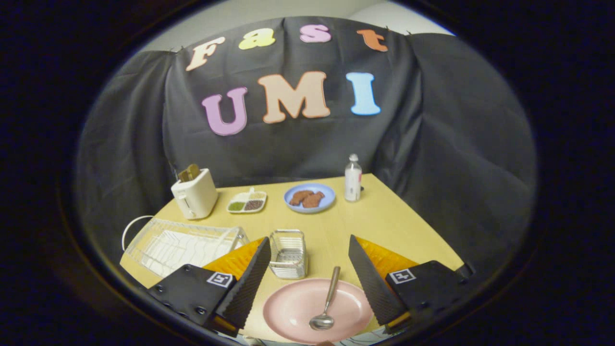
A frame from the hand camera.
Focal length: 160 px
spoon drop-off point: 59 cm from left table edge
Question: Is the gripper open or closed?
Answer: it's open

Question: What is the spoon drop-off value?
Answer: 59 cm

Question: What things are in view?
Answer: toaster, plates, spoon, bottle, wire basket, rack, sauce dish, letters

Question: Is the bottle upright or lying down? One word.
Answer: upright

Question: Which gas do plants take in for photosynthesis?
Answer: carbon dioxide

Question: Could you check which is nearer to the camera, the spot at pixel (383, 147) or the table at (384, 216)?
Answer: The nearer one is the table at (384, 216).

